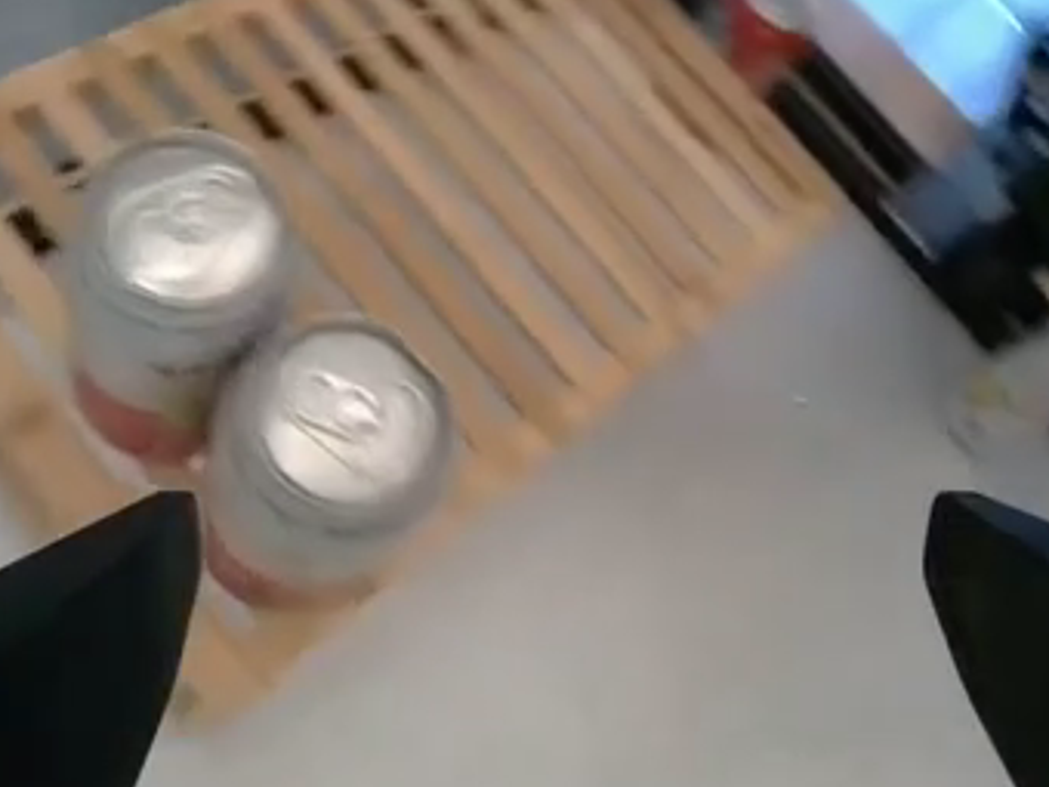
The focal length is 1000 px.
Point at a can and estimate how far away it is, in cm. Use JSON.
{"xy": [183, 257], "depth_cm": 25.5}
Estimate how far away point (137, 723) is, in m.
0.093
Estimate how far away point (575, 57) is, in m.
0.496
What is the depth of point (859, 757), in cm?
57.8
